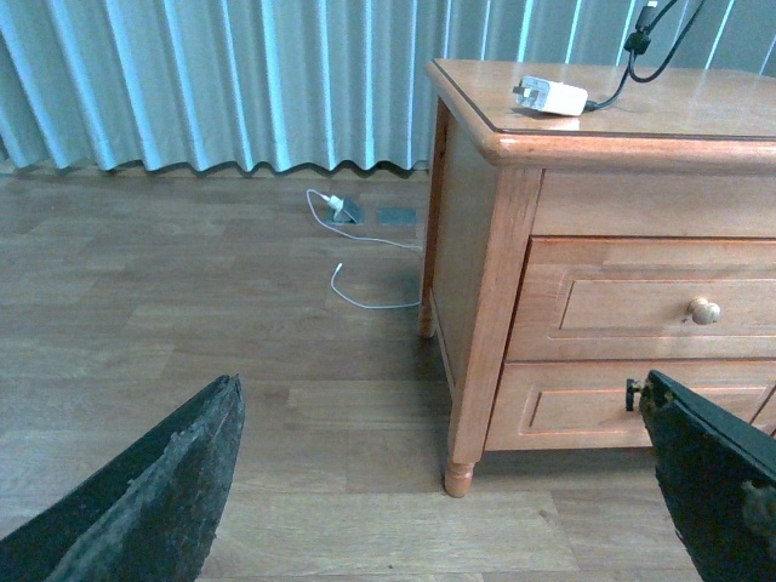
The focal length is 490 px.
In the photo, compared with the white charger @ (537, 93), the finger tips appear lower.
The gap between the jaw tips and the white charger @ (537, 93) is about 37.0 cm.
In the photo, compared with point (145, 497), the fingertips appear higher.
